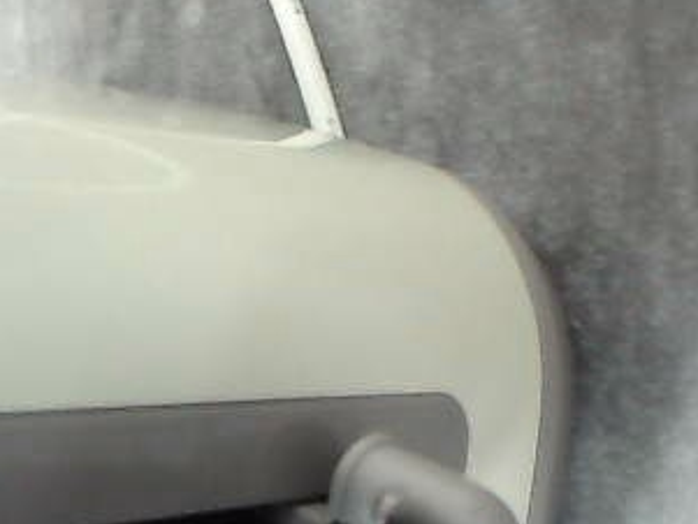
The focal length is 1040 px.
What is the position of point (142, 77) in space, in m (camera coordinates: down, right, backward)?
(-0.057, -0.064, -0.331)

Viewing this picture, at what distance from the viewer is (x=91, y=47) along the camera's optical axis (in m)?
0.356

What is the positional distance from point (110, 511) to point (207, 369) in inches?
0.81

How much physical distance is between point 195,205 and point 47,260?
0.086 feet

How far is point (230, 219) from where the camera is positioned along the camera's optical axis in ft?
0.476

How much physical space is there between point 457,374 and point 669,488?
0.166 feet

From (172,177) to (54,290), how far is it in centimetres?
3.0

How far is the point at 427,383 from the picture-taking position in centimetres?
15.7

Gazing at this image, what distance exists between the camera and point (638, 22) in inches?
7.53

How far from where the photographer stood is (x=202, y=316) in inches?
5.22

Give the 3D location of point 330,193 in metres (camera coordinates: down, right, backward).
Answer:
(-0.011, -0.003, -0.164)

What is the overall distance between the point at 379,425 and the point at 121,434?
4.2cm

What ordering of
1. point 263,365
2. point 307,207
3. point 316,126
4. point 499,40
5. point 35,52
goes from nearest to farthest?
point 263,365, point 307,207, point 499,40, point 316,126, point 35,52

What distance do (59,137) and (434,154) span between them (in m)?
0.104

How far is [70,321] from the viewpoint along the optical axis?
121mm

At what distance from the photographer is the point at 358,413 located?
14.7 cm

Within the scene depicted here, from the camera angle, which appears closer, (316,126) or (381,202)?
(381,202)

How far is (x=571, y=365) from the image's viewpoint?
19.6 cm

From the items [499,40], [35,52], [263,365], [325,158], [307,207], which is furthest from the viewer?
[35,52]

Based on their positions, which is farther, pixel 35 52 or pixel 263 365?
pixel 35 52

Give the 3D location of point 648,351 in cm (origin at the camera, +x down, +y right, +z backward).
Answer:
(1.6, 5.4, -18.7)

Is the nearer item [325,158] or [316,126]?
[325,158]

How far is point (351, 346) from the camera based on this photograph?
148 mm
